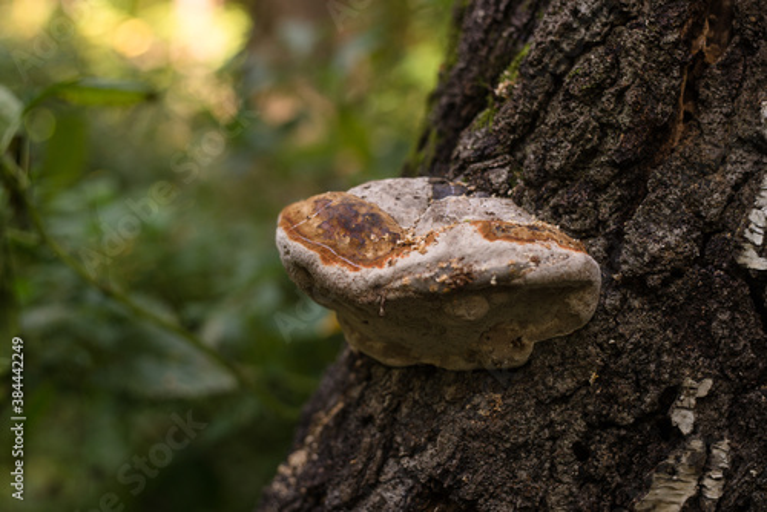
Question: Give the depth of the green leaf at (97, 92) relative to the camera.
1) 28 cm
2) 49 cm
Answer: 2

